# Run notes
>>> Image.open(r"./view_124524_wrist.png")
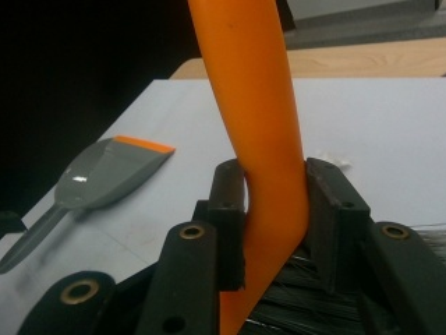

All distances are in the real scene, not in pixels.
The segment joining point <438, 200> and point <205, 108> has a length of 348 mm.
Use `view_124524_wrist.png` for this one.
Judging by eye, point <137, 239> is 370 mm from the camera.
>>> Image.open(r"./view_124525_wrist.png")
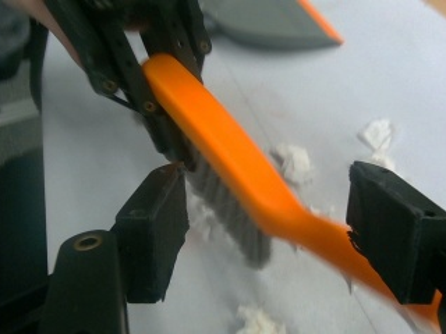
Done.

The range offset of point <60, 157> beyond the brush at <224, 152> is 150 mm.
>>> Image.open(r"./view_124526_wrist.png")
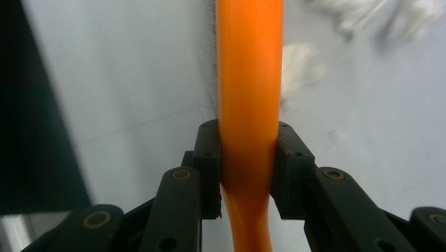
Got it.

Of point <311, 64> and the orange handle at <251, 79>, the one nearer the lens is the orange handle at <251, 79>.
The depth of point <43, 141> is 173 mm.
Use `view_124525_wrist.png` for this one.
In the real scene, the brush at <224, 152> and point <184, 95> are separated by 38 mm, point to point.
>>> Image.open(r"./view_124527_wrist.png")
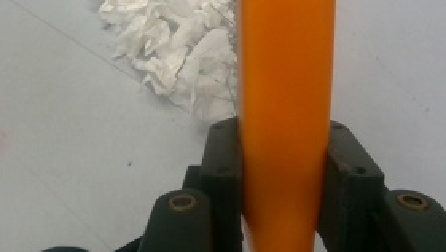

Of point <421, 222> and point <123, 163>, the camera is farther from point <123, 163>.
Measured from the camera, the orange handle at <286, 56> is 78 mm away.
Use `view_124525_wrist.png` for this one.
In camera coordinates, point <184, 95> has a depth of 151 mm.
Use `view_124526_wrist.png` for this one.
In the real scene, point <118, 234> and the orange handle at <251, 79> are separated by 59 mm, point to point.
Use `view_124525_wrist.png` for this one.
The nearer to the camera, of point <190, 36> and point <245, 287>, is point <190, 36>.
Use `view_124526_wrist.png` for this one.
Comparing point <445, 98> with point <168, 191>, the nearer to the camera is point <168, 191>.
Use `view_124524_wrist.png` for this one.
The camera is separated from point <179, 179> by 403 mm.
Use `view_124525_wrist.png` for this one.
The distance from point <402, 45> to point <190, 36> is 301 mm.
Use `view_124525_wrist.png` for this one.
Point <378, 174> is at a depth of 88 mm.
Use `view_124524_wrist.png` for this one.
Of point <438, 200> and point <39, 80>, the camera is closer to point <438, 200>.
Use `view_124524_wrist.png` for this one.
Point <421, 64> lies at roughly 334 mm from the camera.
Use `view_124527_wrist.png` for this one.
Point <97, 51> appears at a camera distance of 265 mm.
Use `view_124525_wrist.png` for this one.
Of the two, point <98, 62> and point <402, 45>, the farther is point <402, 45>.
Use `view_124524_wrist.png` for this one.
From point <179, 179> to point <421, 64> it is 326 mm.
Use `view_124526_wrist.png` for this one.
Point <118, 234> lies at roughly 54 mm from the camera.
